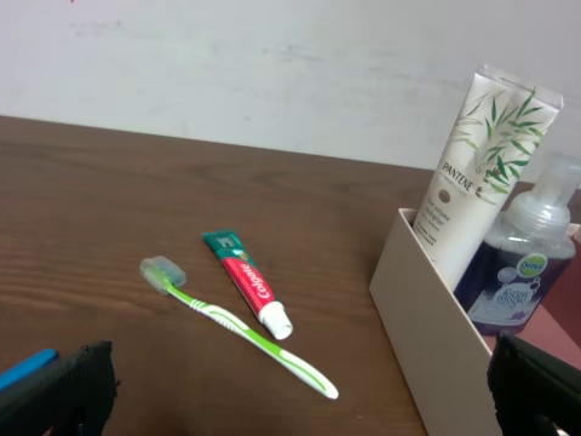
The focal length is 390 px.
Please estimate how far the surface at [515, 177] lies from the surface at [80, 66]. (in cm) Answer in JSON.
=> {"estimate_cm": 53.9}
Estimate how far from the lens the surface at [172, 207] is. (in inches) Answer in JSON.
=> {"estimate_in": 17.1}
